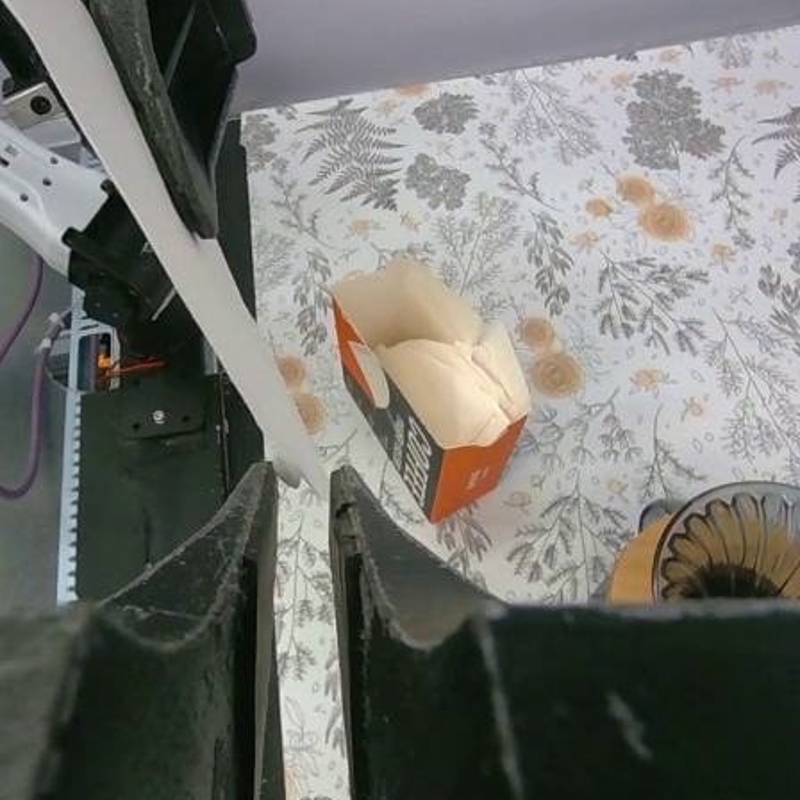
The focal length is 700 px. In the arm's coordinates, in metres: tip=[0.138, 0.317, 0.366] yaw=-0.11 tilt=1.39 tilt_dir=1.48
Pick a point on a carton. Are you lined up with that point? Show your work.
Carton: pixel (434, 379)
Going straight down, the gripper lands at: (359, 684)
Offset right in the picture: about 0.058 m
Offset up in the picture: about 0.167 m
Picture right, in the arm's axes = (cos(yaw), sin(yaw)) = (cos(-0.11), sin(-0.11)) = (0.994, -0.110)
Picture up, in the arm's axes = (-sin(yaw), cos(yaw)) = (0.110, 0.994)
Move = offset right * picture right + offset up * picture up = 0.058 * (0.994, -0.110) + 0.167 * (0.110, 0.994) = (0.076, 0.160) m
Target = tip + move = (0.138, 0.317) + (0.076, 0.160) = (0.214, 0.477) m
Length of the move = sqrt(0.076^2 + 0.160^2) = 0.177 m
Lined up (within 0.02 m)? 0.177 >= 0.02, so no
